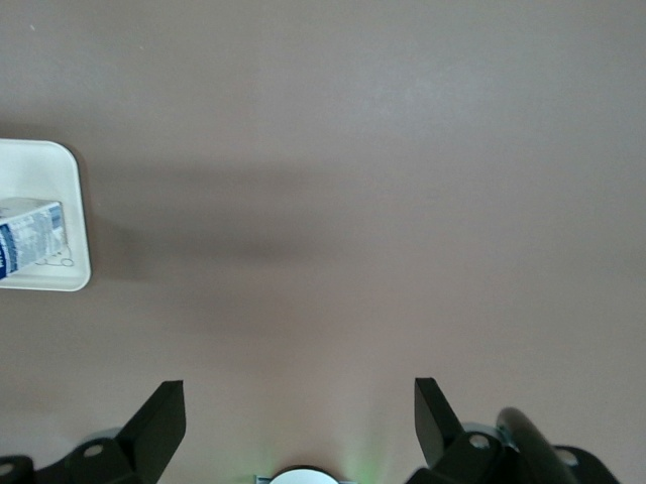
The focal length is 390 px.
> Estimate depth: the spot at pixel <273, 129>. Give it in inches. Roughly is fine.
20 inches or so.
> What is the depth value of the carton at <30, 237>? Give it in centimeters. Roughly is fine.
50 centimeters.
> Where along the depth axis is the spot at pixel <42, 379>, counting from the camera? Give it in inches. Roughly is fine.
I'd say 25 inches.
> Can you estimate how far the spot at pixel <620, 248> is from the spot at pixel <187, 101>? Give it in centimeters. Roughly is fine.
Estimated: 63 centimeters.
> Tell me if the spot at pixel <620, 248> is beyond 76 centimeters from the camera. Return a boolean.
False
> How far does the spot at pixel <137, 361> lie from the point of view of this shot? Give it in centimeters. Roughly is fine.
I'd estimate 63 centimeters.
